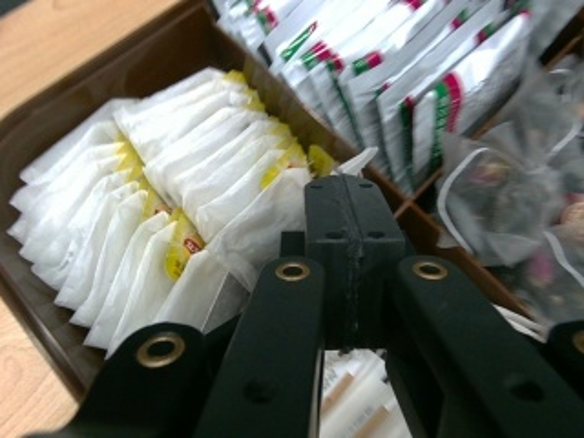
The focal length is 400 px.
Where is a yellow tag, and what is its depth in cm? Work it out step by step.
Location: (188, 243)
Endpoints: (169, 243), (202, 248)
Span in the image = sqrt((202 - 169)**2 + (248 - 243)**2) = 33 px
True span ~ 1.3 cm
Distance = focal length * true span / span in the image = 400 * 1.3 / 33 = 15.8 cm
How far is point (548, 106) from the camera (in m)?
0.162
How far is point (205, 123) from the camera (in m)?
0.176
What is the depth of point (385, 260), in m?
0.089
